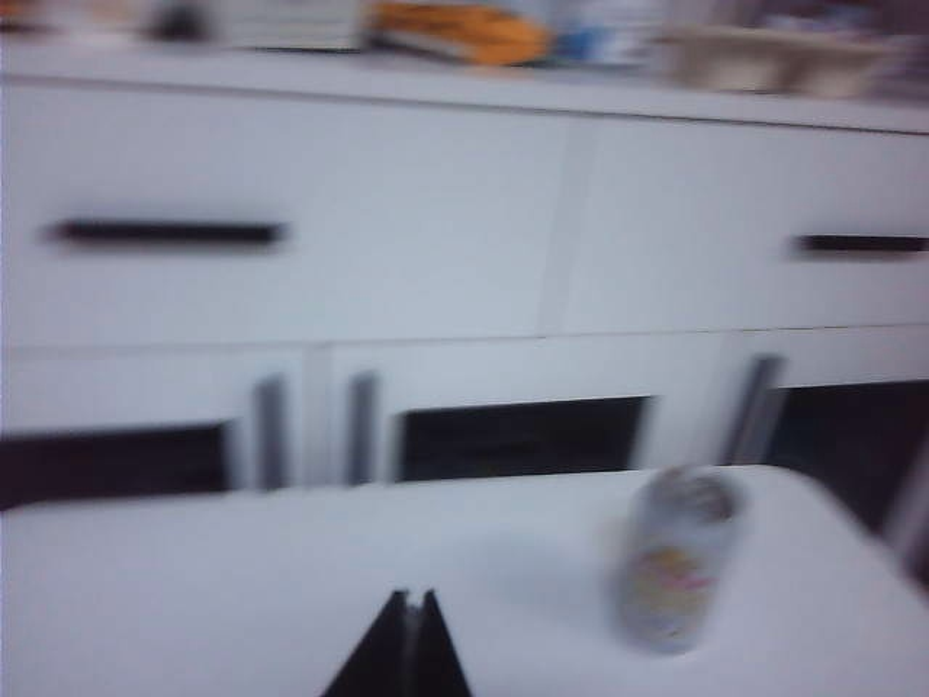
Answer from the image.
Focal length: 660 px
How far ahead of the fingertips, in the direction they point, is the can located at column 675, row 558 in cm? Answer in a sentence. Along the gripper's pointing direction, the can located at column 675, row 558 lies ahead of the fingertips by 23.0 cm.
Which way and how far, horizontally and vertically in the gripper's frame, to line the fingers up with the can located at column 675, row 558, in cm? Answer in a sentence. Aligning the claw with the can located at column 675, row 558 in gripper coordinates takes 12.9 cm to the right and 23.0 cm down.
